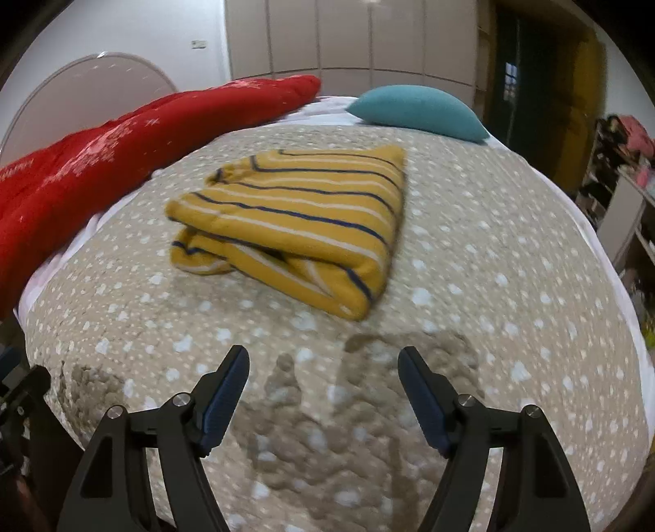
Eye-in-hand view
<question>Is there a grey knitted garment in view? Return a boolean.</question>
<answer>false</answer>
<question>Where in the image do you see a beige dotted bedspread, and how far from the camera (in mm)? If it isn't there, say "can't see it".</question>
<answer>column 491, row 254, 229 mm</answer>
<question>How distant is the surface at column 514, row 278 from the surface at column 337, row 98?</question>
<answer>1324 mm</answer>
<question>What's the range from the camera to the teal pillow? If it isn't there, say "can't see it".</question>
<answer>562 mm</answer>
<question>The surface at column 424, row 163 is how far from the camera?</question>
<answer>402 mm</answer>
